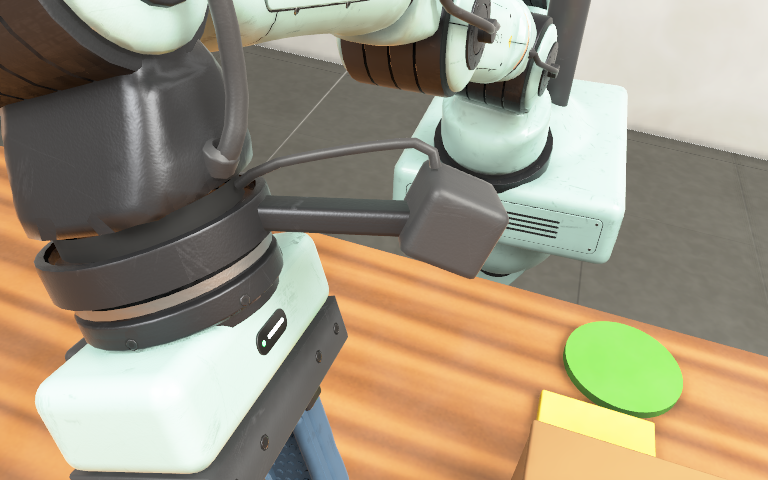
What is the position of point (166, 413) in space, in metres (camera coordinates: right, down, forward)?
(-0.054, 0.043, 0.159)

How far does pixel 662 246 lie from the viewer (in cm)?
226.3

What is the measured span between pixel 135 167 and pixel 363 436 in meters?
0.369

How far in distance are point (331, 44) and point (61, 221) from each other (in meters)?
3.104

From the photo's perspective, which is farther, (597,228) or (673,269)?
(673,269)

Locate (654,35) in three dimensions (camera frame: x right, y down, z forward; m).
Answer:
(1.120, -0.847, 2.662)

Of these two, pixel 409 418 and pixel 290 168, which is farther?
pixel 290 168

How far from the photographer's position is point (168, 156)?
0.161 metres

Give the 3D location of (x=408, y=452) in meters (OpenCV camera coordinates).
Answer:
(0.018, 0.158, 0.477)

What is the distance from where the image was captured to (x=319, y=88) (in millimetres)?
2947

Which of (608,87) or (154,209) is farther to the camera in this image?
(608,87)

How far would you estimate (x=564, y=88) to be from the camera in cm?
89.0

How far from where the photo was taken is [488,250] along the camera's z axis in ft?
0.575

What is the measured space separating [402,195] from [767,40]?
236.5 cm

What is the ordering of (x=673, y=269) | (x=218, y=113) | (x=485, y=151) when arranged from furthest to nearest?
(x=673, y=269), (x=485, y=151), (x=218, y=113)

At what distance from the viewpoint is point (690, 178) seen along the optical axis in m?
2.642

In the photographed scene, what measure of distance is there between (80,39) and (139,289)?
6.1 cm

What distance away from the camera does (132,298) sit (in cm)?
16.5

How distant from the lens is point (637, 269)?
7.054ft

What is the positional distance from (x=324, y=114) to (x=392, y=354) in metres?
2.319

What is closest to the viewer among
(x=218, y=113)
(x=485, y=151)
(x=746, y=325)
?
(x=218, y=113)

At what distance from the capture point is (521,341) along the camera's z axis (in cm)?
57.5

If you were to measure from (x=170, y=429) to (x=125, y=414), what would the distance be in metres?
0.012
